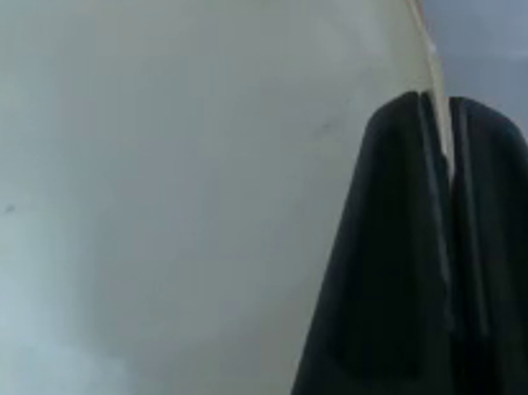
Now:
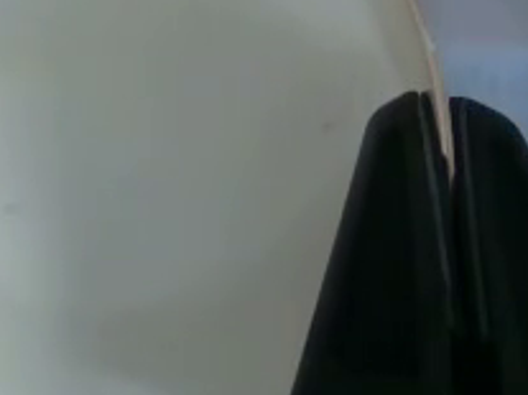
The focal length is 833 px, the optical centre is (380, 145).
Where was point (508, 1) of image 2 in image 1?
out of view
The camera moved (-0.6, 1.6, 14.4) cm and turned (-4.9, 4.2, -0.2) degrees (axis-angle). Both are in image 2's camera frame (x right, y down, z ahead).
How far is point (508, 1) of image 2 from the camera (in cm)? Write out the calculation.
Same point in image 1: out of view, so can't triangulate
Estimated depth ≈ 76.8 cm
